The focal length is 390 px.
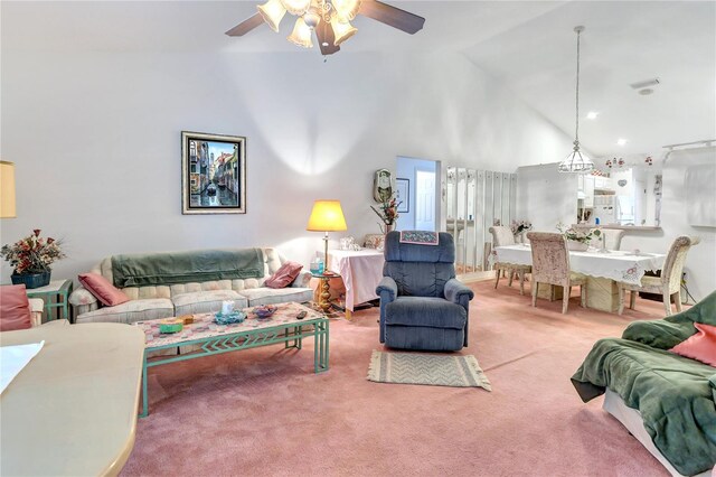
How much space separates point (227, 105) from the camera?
4340mm

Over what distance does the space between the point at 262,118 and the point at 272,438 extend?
3.55 metres

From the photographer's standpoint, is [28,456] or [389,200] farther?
[389,200]

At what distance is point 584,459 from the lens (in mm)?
1950

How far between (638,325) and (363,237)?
3.51 metres

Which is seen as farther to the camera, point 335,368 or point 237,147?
point 237,147

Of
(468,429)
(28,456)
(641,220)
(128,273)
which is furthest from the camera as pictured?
(641,220)

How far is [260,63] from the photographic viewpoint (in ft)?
14.8

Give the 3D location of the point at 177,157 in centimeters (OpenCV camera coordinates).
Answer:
(-187, -84, 408)

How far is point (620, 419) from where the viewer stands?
225cm

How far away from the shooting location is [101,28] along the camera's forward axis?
10.6ft

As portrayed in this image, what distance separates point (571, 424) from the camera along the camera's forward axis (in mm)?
2268

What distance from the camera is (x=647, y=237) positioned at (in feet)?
19.1

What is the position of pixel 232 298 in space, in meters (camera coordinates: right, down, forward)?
(-1.14, 0.54, 3.56)

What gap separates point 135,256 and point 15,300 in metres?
1.30

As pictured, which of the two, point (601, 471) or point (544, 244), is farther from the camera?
point (544, 244)

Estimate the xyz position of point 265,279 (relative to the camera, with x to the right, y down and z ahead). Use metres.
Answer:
(-0.99, 0.44, 4.25)

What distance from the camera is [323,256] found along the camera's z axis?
489 cm

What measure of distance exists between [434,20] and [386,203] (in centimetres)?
227

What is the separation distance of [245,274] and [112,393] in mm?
3428

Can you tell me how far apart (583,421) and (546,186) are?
5.46m

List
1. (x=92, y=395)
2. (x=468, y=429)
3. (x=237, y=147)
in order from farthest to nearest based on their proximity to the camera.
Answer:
(x=237, y=147)
(x=468, y=429)
(x=92, y=395)

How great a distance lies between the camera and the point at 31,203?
346cm
